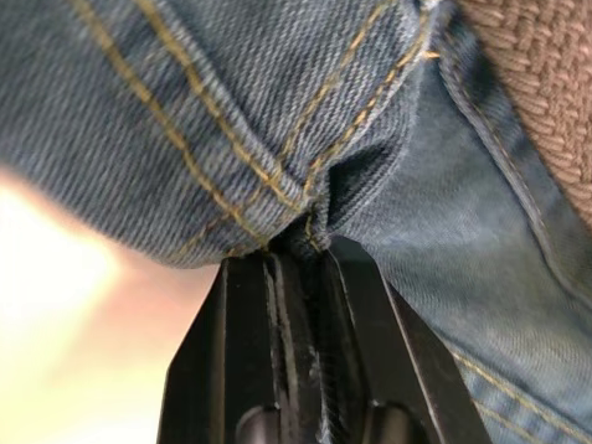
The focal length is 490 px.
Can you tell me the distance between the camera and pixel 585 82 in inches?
4.26

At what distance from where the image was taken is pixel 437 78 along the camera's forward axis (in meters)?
0.10

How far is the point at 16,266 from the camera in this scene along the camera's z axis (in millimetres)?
79

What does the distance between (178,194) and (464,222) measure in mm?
71

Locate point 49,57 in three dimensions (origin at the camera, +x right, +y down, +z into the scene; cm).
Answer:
(-3.3, -2.2, 6.2)

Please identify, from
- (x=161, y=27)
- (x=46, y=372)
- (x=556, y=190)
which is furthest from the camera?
(x=556, y=190)

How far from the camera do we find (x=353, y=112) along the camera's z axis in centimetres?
7.5

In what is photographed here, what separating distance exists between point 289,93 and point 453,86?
0.05 meters

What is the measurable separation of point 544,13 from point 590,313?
89 mm

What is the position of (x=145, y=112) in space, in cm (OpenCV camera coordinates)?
(-2.1, -1.6, 6.7)

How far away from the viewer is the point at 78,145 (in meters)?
0.07

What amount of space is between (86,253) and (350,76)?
0.05 metres

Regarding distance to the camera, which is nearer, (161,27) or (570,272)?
(161,27)

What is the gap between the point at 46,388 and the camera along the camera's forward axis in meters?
0.09

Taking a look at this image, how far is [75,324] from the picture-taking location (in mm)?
87

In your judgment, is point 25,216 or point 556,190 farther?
point 556,190

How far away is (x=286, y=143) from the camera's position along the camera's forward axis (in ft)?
0.24

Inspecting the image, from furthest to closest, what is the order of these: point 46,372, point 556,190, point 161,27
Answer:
point 556,190
point 46,372
point 161,27

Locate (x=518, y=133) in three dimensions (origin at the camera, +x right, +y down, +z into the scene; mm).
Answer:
(51, -20, 114)

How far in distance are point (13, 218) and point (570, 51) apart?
111 mm

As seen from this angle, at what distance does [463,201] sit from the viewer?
0.373 feet
